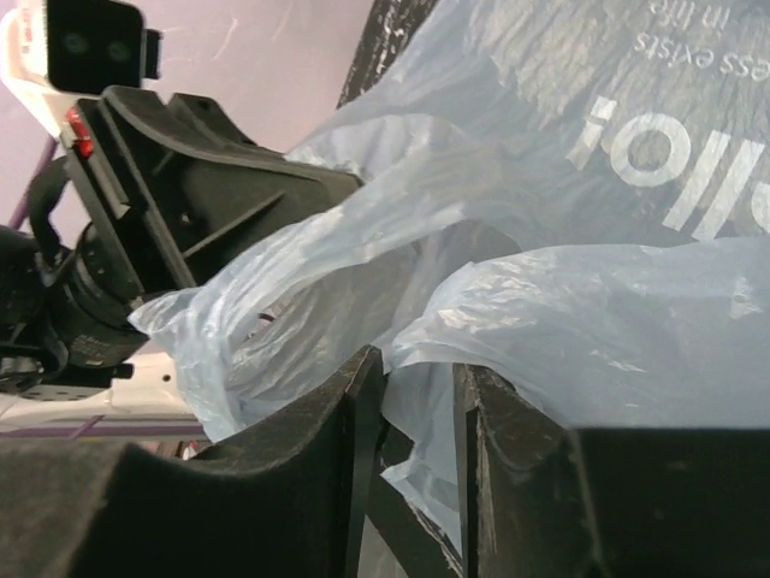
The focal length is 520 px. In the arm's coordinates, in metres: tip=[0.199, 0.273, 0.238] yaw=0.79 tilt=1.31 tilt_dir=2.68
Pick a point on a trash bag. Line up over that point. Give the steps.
Trash bag: at (655, 123)
Going straight down, the gripper lands at: (413, 356)
Offset right in the image ~ 0.008 m
Offset up in the image ~ 0.147 m
Image right, in the arm's axes = (cos(yaw), sin(yaw)) = (cos(0.79), sin(0.79)) = (0.704, 0.710)
Image up, in the arm's axes = (-sin(yaw), cos(yaw)) = (-0.710, 0.704)
Move = offset right * image right + offset up * image up = 0.008 * (0.704, 0.710) + 0.147 * (-0.710, 0.704) = (-0.099, 0.109) m
Goal = tip + move = (0.199, 0.273) + (-0.099, 0.109) = (0.100, 0.382) m
Distance to move = sqrt((-0.099)**2 + 0.109**2) = 0.147 m
Already lined up (within 0.02 m)? 0.147 >= 0.02, so no
